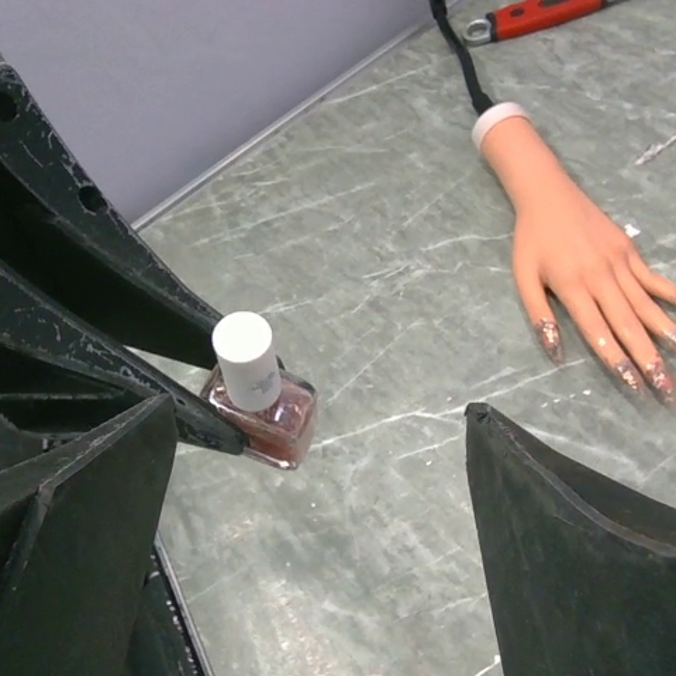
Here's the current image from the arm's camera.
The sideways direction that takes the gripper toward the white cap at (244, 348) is left.
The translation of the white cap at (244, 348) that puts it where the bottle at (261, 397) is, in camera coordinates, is 0.2 centimetres to the right, 1.5 centimetres down and 2.2 centimetres forward.
